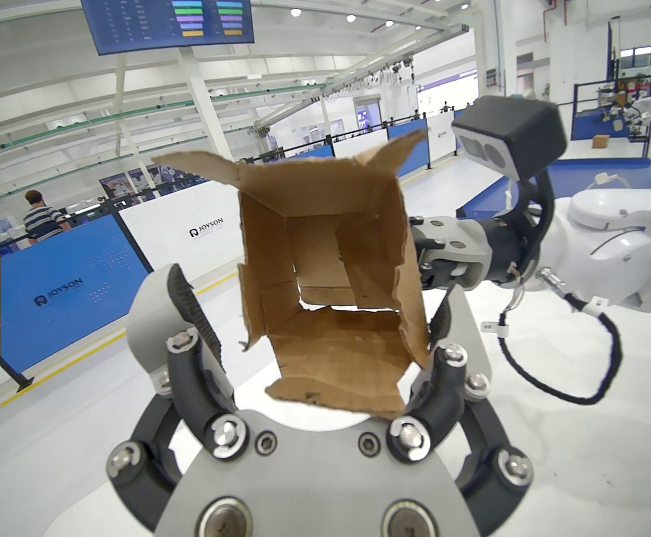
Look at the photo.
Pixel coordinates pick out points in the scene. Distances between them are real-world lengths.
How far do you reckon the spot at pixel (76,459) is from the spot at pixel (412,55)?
8.52 metres.
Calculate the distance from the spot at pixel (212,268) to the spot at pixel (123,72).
3.57 metres.
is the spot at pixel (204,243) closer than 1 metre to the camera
No.
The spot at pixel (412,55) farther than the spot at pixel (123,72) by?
2.05 metres.
